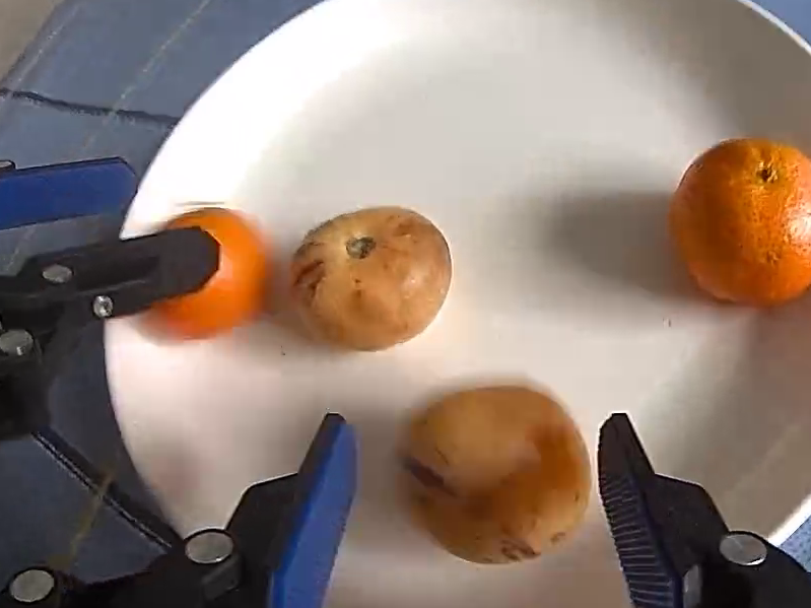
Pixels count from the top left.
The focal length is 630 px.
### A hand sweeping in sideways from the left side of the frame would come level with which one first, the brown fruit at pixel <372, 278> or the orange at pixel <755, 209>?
the brown fruit

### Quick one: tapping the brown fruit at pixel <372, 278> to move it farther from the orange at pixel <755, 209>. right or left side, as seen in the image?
right

